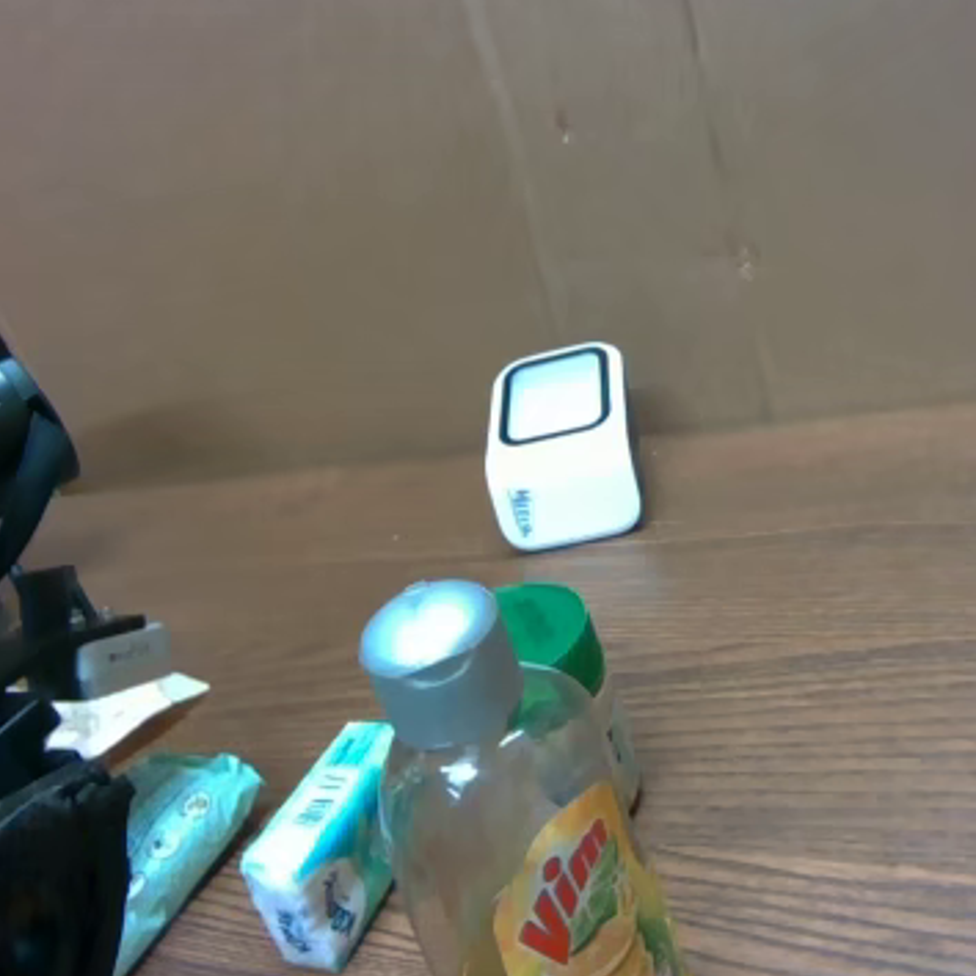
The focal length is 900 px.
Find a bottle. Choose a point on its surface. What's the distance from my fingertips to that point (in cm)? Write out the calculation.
Where the fingertips would meet: pixel (602, 811), depth ≈ 9.5 cm
Bottle: pixel (536, 905), depth ≈ 19.8 cm
Forward = object depth - fingertip depth = 19.8 - 9.5 = 10.3 cm
Right of the fingertips ≈ -1.5 cm
Down from the fingertips ≈ 5.9 cm
Distance = √(forward² + right² + down²) = √(10.3² + (-1.5)² + 5.9²) = 12.0 cm
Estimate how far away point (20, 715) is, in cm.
30.1
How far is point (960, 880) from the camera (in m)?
0.281
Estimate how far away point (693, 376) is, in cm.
64.3
